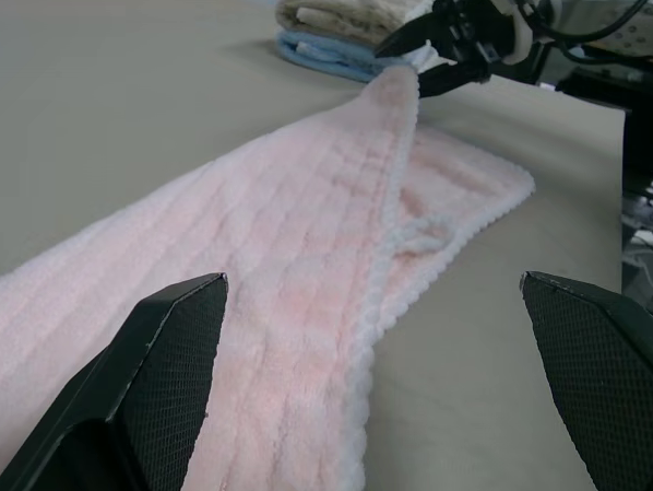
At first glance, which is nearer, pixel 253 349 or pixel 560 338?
pixel 560 338

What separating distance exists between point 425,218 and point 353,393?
11.8 centimetres

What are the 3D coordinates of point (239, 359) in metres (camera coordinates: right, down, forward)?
(-0.028, 0.036, 0.137)

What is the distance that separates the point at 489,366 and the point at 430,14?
29.8 centimetres

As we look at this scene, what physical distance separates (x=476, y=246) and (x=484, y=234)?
0.66 inches

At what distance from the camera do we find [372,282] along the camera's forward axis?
18.0cm

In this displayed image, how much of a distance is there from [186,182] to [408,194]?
4.79 inches

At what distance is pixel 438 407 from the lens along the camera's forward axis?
13.9 cm

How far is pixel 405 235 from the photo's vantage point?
0.691ft

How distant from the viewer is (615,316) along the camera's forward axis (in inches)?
2.71

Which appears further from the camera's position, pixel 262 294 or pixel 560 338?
pixel 262 294

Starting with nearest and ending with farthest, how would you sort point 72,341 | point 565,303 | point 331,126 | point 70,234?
1. point 565,303
2. point 72,341
3. point 70,234
4. point 331,126

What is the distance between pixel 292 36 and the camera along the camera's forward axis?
0.48 metres

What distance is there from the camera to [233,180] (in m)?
0.22

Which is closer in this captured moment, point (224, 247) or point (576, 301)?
point (576, 301)

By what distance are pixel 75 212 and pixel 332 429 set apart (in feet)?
0.49

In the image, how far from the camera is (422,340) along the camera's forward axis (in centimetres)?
16.2

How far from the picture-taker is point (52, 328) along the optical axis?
0.444 feet

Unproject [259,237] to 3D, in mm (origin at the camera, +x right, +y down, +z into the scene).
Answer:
(-29, -3, 187)

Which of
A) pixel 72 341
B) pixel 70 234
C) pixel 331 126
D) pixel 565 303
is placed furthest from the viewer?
pixel 331 126

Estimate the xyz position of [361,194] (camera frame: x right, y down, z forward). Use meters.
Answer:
(0.019, -0.028, 0.234)

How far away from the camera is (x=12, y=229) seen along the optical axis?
0.18m
